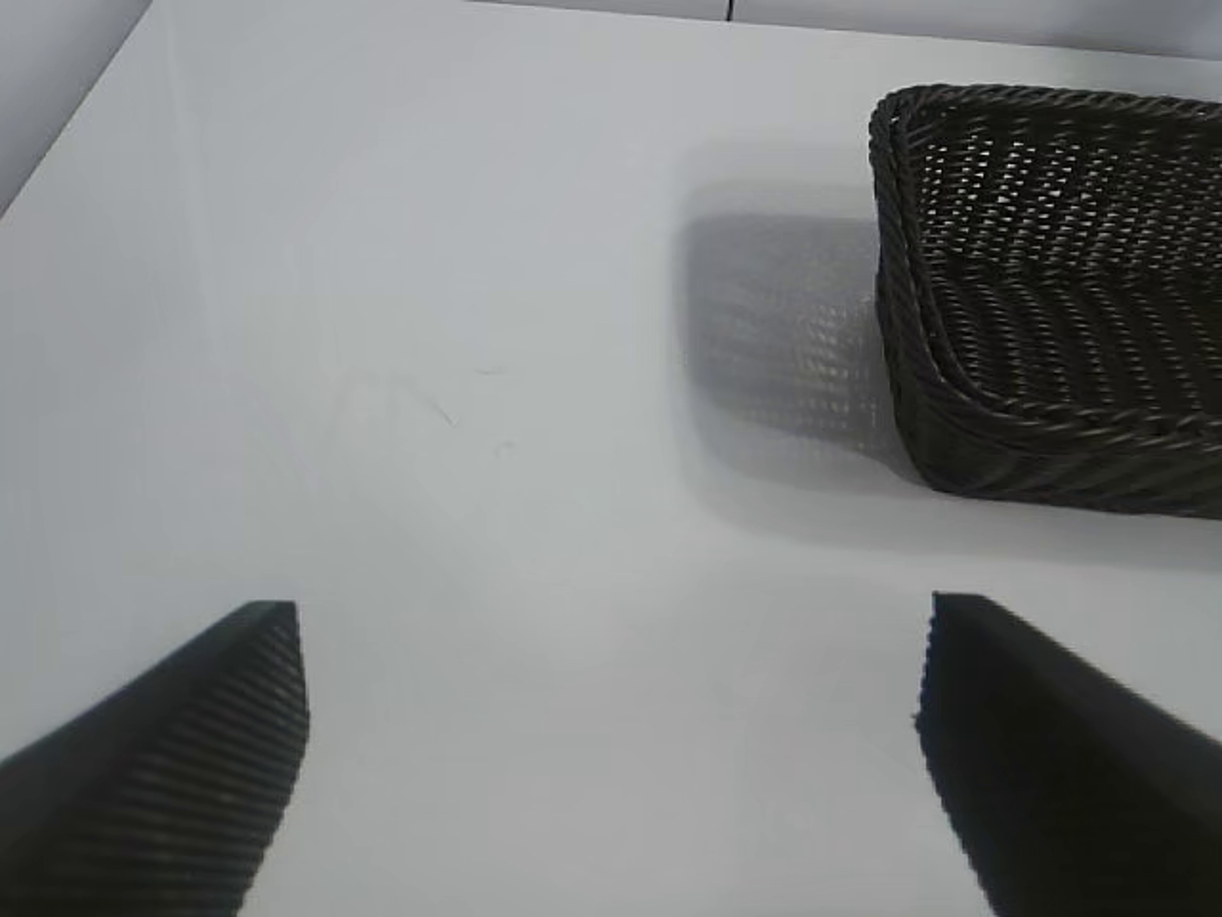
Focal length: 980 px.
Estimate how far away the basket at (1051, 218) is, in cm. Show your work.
True size: about 19.0 cm
Opposite edges: (1046, 88), (1046, 501)
Size in the image = 501 - 88 = 413 px
Distance = focal length * true size / size in the image = 980 * 19.0 / 413 = 45.1 cm
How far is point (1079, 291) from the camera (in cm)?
50.5
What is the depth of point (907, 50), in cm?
66.1
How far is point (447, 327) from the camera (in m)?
0.47
